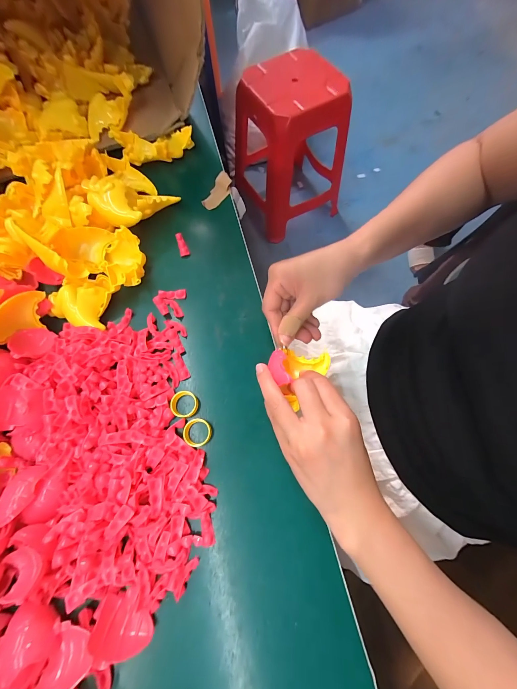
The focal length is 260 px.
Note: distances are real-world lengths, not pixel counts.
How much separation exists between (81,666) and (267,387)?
0.794ft

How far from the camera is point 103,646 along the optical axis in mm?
191

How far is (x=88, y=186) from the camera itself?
1.022 feet

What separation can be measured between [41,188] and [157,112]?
215 mm

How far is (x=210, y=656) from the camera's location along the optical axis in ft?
0.921

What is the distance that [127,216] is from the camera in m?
0.308

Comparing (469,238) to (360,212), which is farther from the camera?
(360,212)

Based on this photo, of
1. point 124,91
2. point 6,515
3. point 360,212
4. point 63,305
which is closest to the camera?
point 6,515

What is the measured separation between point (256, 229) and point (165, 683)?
1.246 meters

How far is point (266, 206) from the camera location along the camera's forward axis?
1105 mm

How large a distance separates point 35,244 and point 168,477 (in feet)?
0.872

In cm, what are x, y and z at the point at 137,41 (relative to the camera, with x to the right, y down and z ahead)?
(-20.2, -50.4, 43.6)

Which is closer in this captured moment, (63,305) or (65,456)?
(65,456)

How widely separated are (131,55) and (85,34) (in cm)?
6.4

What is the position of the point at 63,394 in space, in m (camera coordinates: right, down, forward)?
(-0.181, 0.046, 0.243)

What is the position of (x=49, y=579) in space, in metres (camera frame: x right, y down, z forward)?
(-0.170, 0.191, 0.213)

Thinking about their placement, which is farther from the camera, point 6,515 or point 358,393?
point 358,393

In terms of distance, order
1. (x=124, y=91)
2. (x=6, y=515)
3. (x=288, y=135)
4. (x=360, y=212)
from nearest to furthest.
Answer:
1. (x=6, y=515)
2. (x=124, y=91)
3. (x=288, y=135)
4. (x=360, y=212)

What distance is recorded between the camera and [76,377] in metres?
0.249

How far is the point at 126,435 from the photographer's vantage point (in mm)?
245

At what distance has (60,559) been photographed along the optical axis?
8.12 inches

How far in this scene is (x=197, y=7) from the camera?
27.5 cm

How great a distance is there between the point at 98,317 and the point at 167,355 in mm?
90
